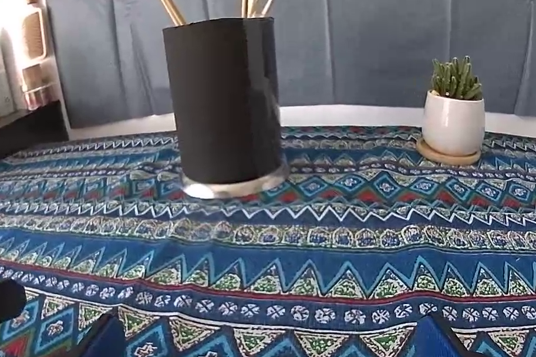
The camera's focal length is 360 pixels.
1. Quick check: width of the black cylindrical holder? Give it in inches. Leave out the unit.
3.9
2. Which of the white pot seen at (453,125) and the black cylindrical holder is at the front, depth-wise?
black cylindrical holder
